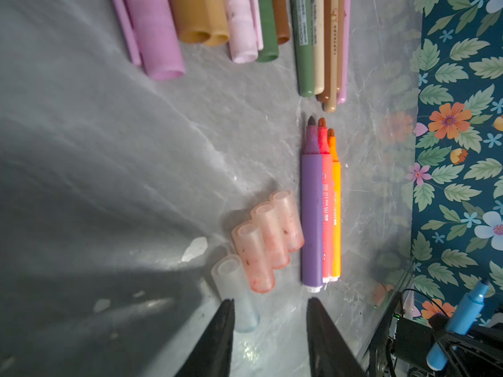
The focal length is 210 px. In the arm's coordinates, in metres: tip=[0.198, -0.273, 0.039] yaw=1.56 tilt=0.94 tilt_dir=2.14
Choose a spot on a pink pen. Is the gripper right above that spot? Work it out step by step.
Pink pen: pixel (145, 16)
Where the gripper would land: (243, 299)
Offset right in the picture ≈ -0.045 m
Offset up in the picture ≈ 0.105 m
Picture right, in the arm's axes = (cos(yaw), sin(yaw)) = (cos(1.56), sin(1.56)) = (0.011, 1.000)
Picture up, in the arm's axes = (-sin(yaw), cos(yaw)) = (-1.000, 0.011)
Move = offset right × picture right + offset up × picture up = -0.045 × (0.011, 1.000) + 0.105 × (-1.000, 0.011) = (-0.105, -0.044) m
New position = tip + move = (0.198, -0.273) + (-0.105, -0.044) = (0.093, -0.317) m
Length of the move = √((-0.105)² + (-0.044)²) = 0.114 m
Lined up (within 0.02 m)? 0.114 ≥ 0.02, so no
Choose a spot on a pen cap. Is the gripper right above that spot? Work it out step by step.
Pen cap: pixel (229, 278)
Where the gripper would land: (243, 299)
Offset right in the picture ≈ -0.007 m
Offset up in the picture ≈ 0.011 m
Picture right, in the arm's axes = (cos(yaw), sin(yaw)) = (cos(1.56), sin(1.56)) = (0.011, 1.000)
Picture up, in the arm's axes = (-sin(yaw), cos(yaw)) = (-1.000, 0.011)
Move = offset right × picture right + offset up × picture up = -0.007 × (0.011, 1.000) + 0.011 × (-1.000, 0.011) = (-0.011, -0.007) m
New position = tip + move = (0.198, -0.273) + (-0.011, -0.007) = (0.187, -0.280) m
Length of the move = √((-0.011)² + (-0.007)²) = 0.013 m
Lined up (within 0.02 m)? 0.013 < 0.02, so yes
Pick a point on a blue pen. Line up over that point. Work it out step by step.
Blue pen: pixel (470, 307)
Where the gripper would land: (243, 299)
Offset right in the picture ≈ 0.217 m
Offset up in the picture ≈ -0.059 m
Picture right, in the arm's axes = (cos(yaw), sin(yaw)) = (cos(1.56), sin(1.56)) = (0.011, 1.000)
Picture up, in the arm's axes = (-sin(yaw), cos(yaw)) = (-1.000, 0.011)
Move = offset right × picture right + offset up × picture up = 0.217 × (0.011, 1.000) + (-0.059) × (-1.000, 0.011) = (0.061, 0.216) m
New position = tip + move = (0.198, -0.273) + (0.061, 0.216) = (0.259, -0.057) m
Length of the move = √(0.061² + 0.216²) = 0.224 m
Lined up to begin with (within 0.02 m)? 0.224 ≥ 0.02, so no
